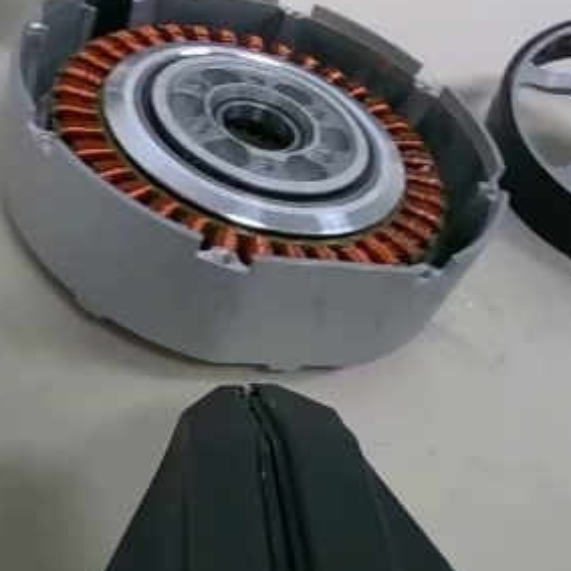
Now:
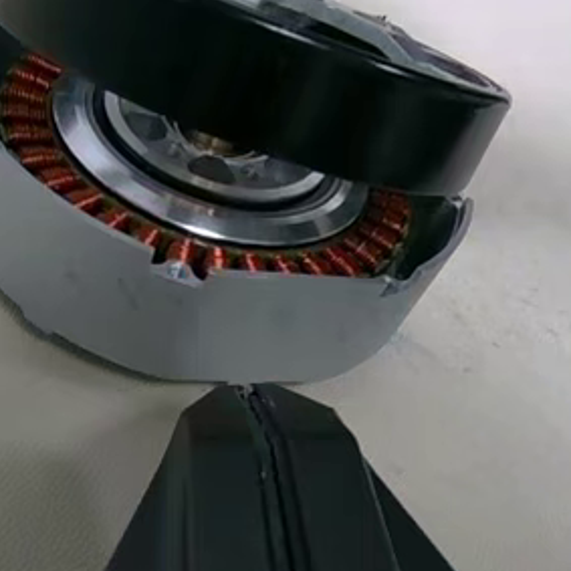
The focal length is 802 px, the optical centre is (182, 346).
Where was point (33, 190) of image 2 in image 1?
[85, 181]
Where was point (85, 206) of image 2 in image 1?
[136, 196]
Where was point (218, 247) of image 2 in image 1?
[262, 236]
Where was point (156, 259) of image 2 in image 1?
[203, 246]
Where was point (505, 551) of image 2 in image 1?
[532, 534]
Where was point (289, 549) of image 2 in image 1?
on the gripper
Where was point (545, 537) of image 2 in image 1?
out of view
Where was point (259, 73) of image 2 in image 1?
moved
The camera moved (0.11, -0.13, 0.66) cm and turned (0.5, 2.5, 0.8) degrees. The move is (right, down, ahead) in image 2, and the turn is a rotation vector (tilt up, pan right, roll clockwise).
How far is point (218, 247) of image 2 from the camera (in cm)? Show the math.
Same point in image 1: (262, 236)
Lens distortion: small
With the camera's turn undone = (262, 236) rotated by (-0.5, -2.5, -0.8) degrees = (225, 243)
Disparity in x = 225 − 218 = 7 px, too small to triangulate
Estimated depth ≈ 12.3 cm
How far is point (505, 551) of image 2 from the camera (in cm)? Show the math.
Same point in image 1: (532, 534)
Lens distortion: small
With the camera's turn undone = (532, 534) rotated by (-0.5, -2.5, -0.8) degrees = (494, 533)
Disparity in y = 533 − 551 = -18 px
Pixels from centre = 533 − 346 = 187 px
Depth = (focal length × move down − pixels from centre × move ahead) / disparity = (802 × (-0.13) − 187 × 0.66) / (-18) = (-104.26 − 123.42) / (-18) = -227.68 / (-18) = 12.6 cm
